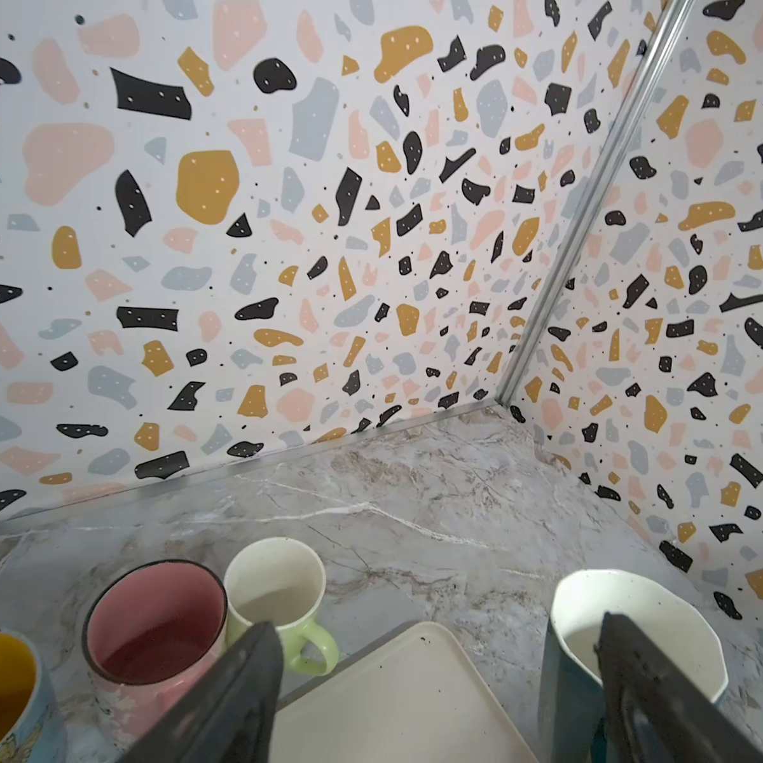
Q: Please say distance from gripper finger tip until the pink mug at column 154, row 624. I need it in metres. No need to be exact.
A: 0.36 metres
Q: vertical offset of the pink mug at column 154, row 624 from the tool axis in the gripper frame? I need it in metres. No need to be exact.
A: down: 0.22 metres
